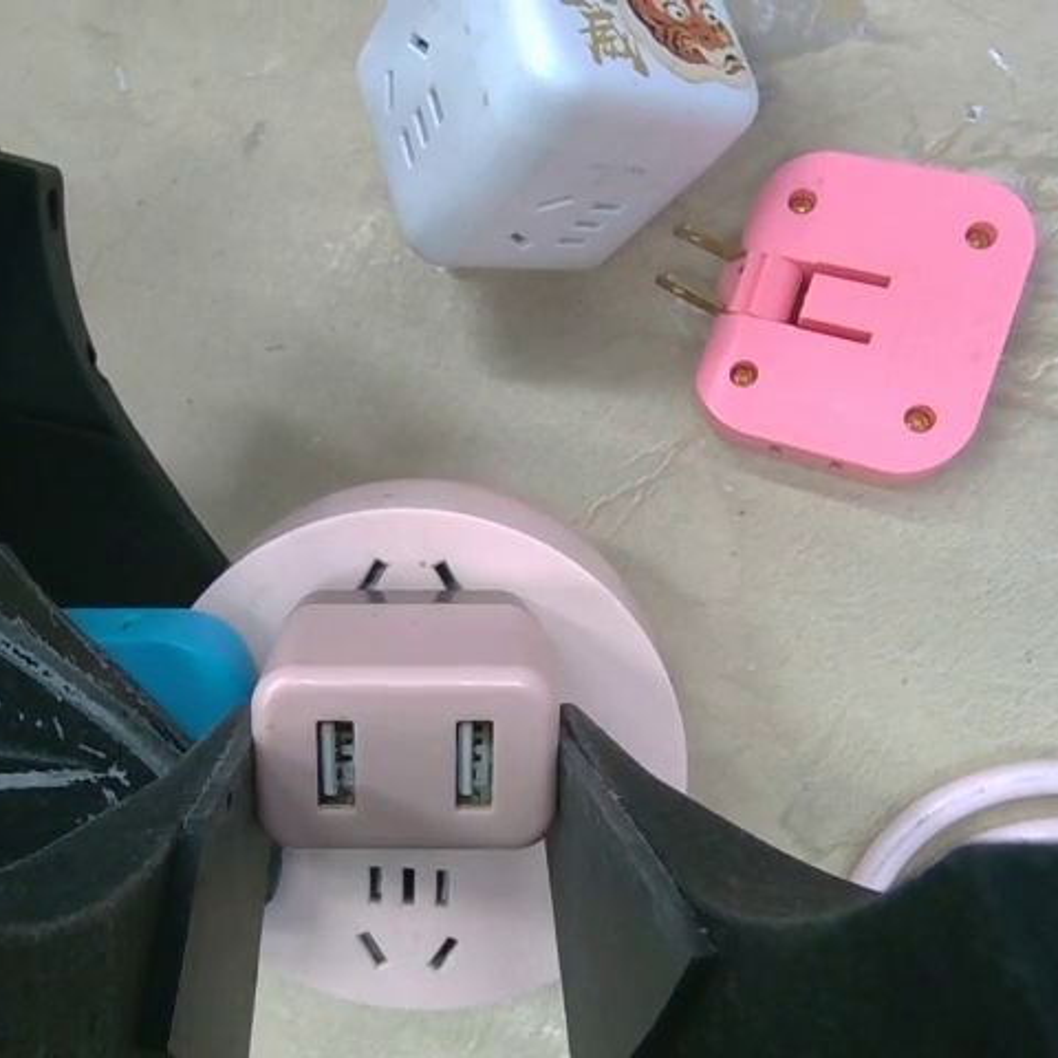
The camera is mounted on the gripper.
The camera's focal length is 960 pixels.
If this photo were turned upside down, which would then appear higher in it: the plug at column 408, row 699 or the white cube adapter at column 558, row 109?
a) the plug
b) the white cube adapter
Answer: a) the plug
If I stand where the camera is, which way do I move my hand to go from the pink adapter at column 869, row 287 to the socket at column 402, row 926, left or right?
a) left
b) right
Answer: a) left
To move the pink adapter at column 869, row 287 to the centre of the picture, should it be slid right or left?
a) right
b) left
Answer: b) left
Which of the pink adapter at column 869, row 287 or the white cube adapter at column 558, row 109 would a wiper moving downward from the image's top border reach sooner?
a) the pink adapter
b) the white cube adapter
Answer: b) the white cube adapter
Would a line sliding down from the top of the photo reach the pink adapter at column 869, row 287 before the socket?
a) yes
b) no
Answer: a) yes
